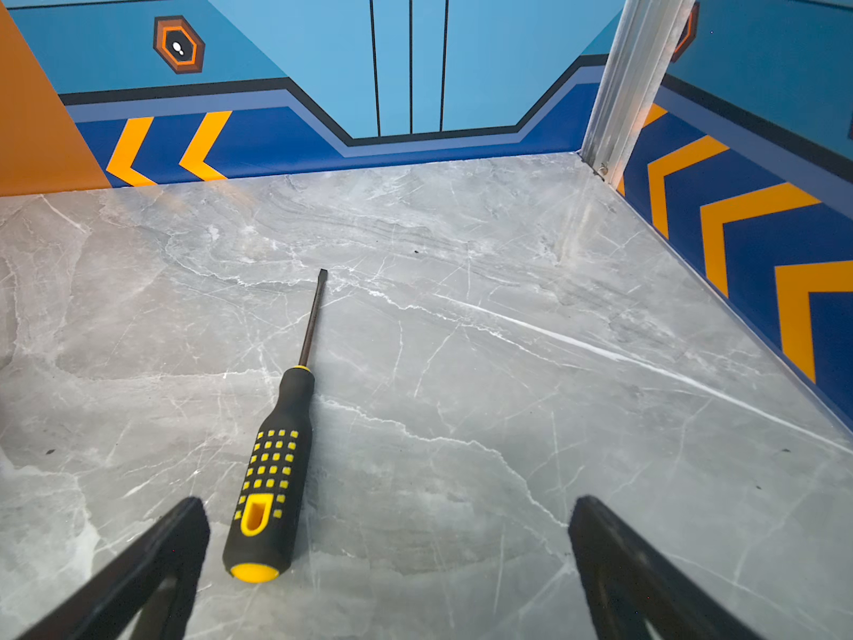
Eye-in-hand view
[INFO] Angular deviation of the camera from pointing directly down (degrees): 43
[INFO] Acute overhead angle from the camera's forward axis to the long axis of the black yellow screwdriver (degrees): 3
